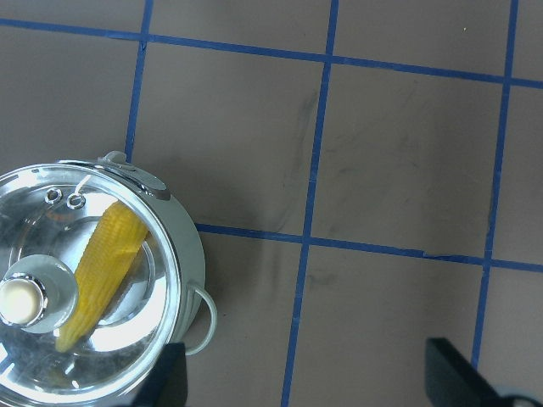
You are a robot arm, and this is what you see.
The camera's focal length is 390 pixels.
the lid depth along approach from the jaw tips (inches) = 12
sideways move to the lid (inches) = left by 10
